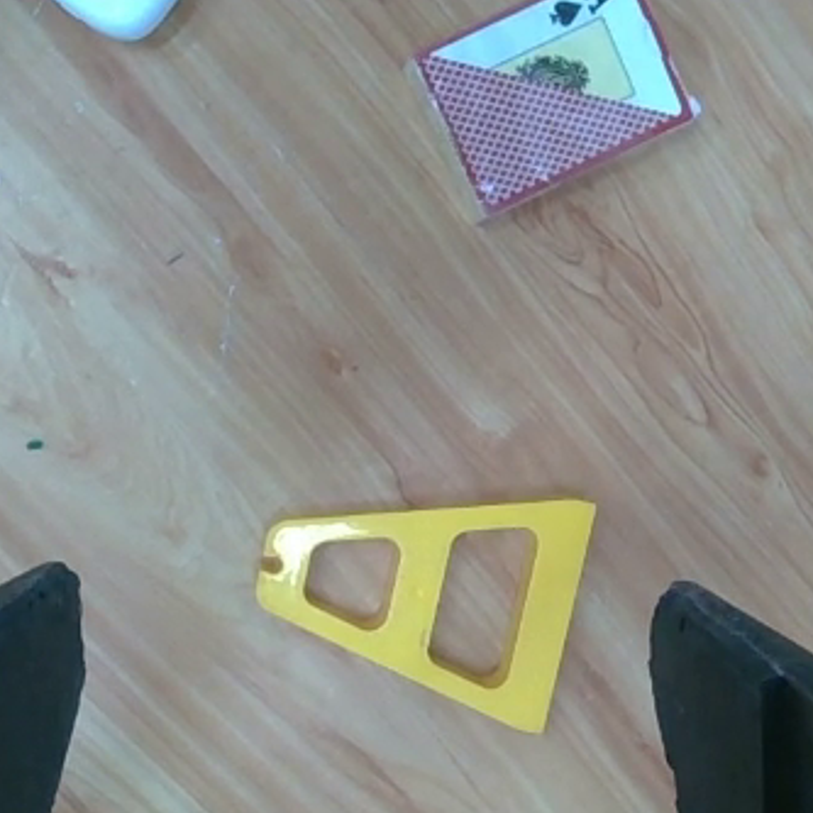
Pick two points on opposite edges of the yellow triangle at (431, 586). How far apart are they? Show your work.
Actual size: about 12.5 cm
Edge pixels: (264, 546), (570, 619)
Size in pixels = sqrt((570 - 264)^2 + (619 - 546)^2) = 315 px
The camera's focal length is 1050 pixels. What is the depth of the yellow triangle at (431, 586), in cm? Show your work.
Distance from the camera = focal length * actual size / size in pixels = 1050 * 12.5 / 315 = 41.7 cm
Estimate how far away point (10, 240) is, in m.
0.387
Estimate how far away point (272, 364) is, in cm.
40.6
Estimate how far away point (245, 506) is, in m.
0.411
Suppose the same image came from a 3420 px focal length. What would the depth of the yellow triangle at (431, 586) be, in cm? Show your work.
Distance from the camera = focal length * actual size / size in pixels = 3420 * 12.5 / 315 = 135.7 cm
